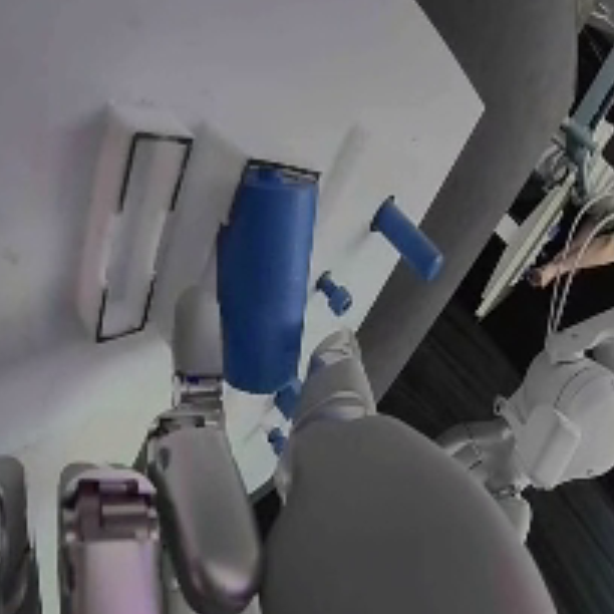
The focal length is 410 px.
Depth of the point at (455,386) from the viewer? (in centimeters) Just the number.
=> 178.4
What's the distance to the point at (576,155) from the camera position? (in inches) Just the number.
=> 46.1
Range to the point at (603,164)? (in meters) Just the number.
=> 1.139
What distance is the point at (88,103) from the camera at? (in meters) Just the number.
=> 0.089
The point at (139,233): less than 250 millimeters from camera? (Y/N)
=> Y.
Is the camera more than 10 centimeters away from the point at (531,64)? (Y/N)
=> Y.
